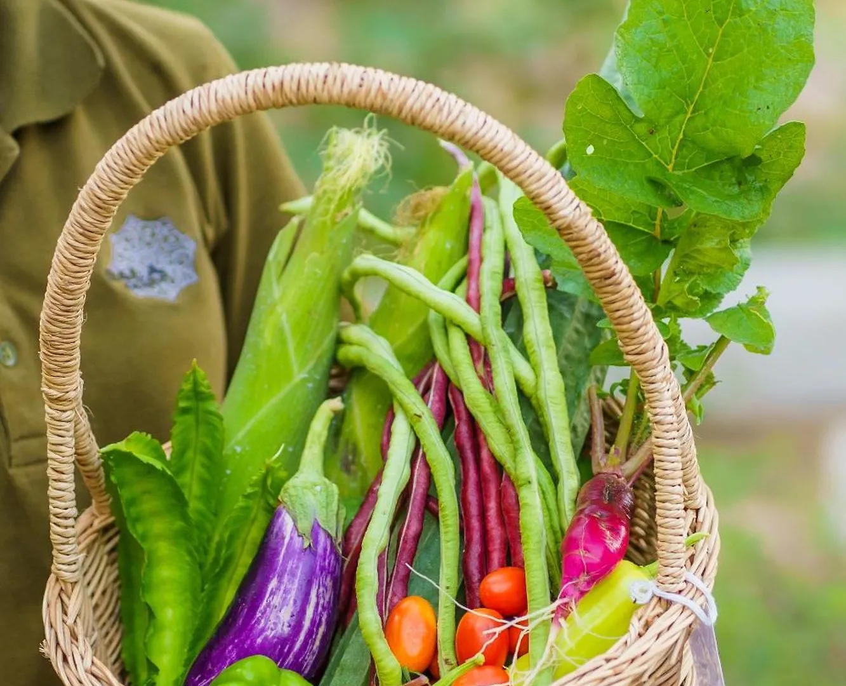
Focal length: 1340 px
Question: To grasp the purple yardlong bean at 416,497, what opening width is needed?
Answer: 10 mm.

Question: Please estimate the real-world length of the purple striped eggplant, taking its longest visible dimension.
Answer: 169 mm.

